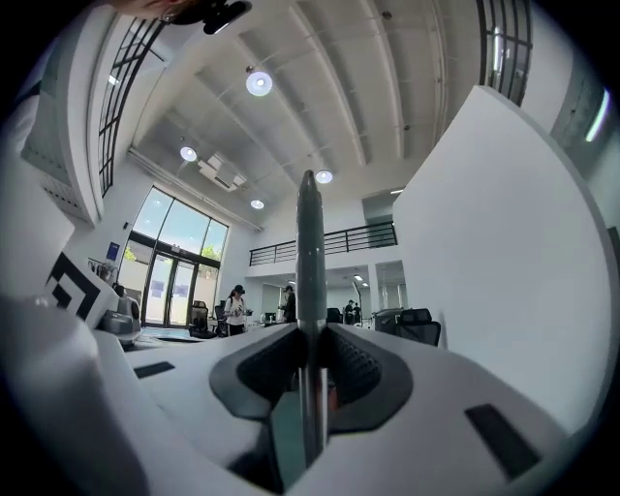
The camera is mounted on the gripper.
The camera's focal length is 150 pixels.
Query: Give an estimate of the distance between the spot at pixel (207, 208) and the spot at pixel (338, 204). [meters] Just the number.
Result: 5.21
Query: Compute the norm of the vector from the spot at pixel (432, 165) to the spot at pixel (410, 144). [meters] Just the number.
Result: 4.63
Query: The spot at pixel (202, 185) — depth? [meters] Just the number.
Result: 4.48
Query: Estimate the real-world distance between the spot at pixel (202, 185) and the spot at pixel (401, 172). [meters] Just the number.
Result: 7.36
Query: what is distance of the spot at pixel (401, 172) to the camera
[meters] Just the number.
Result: 4.42
